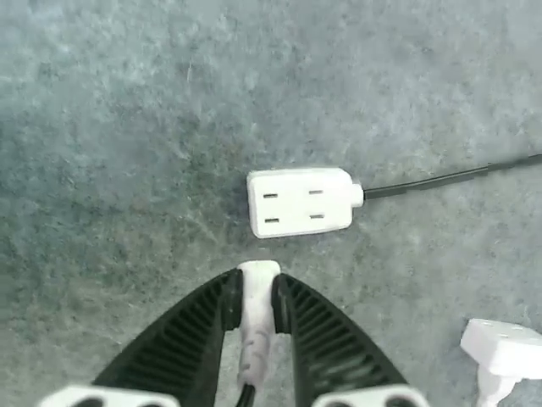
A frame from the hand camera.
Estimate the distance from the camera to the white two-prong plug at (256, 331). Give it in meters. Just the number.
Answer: 0.117
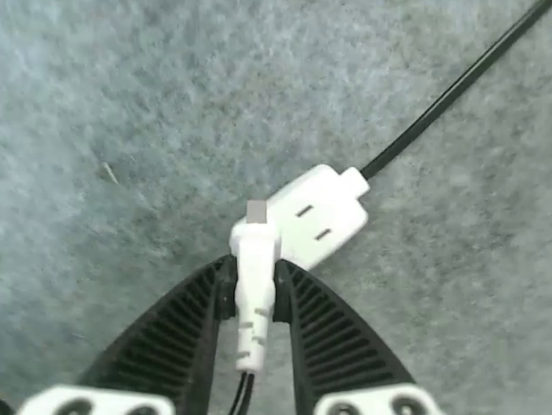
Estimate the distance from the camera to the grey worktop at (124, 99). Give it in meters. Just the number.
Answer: 0.158
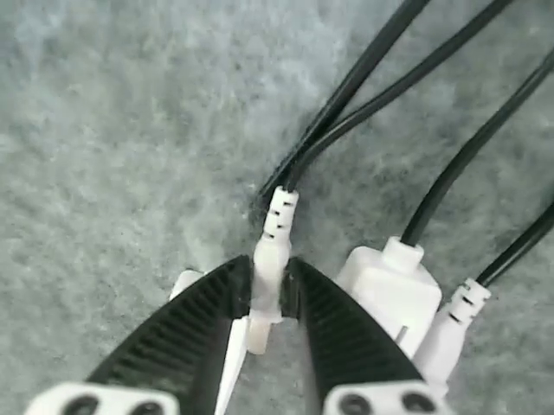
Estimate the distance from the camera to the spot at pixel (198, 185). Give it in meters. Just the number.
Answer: 0.123
